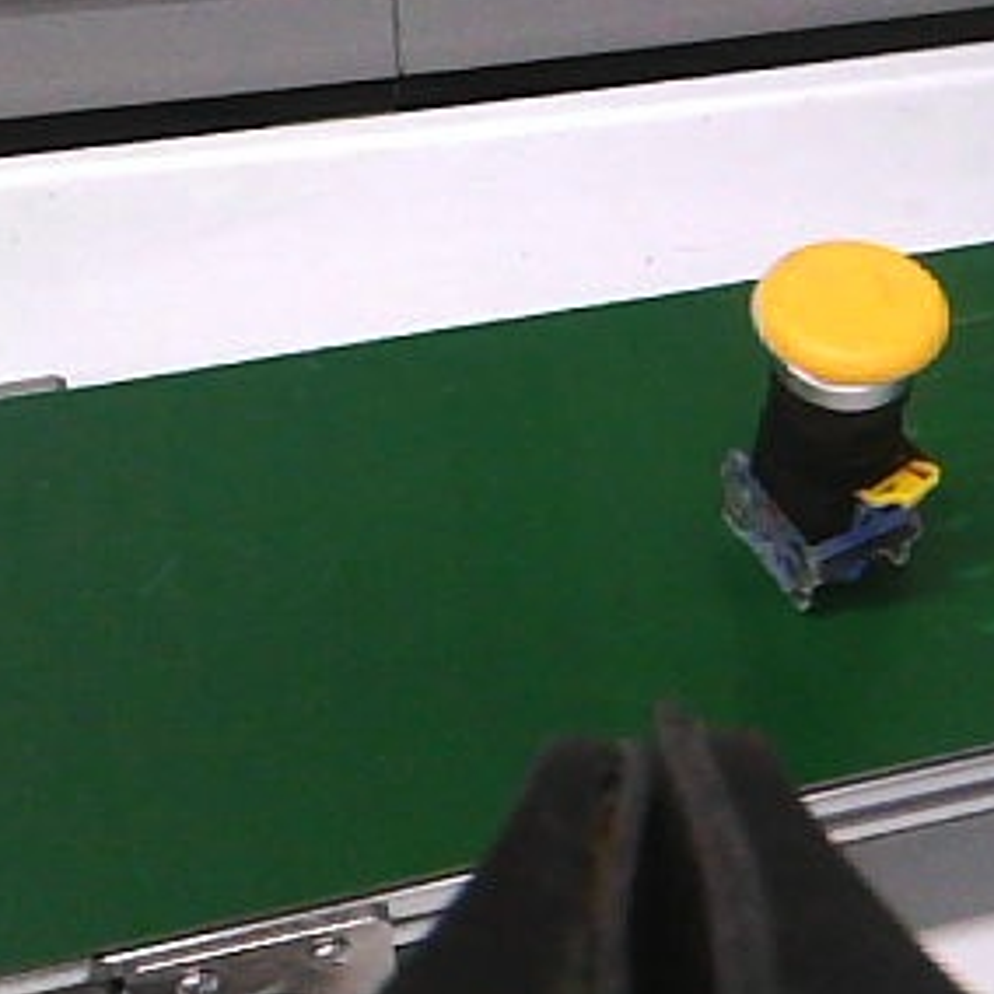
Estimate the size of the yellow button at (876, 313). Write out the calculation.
Physical size ≈ 3.5 cm
Endpoints: (754, 313), (946, 313)
Apparent size = 946 - 754 = 192 px
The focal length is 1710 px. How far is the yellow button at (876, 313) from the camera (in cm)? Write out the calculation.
Distance from the camera = focal length × physical size / apparent size = 1710 × 3.5 / 192 = 31.2 cm
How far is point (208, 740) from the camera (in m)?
0.347
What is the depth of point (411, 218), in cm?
55.9
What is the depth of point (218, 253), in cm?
54.5
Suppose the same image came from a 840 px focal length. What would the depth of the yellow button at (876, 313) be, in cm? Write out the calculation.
Distance from the camera = focal length × physical size / apparent size = 840 × 3.5 / 192 = 15.3 cm
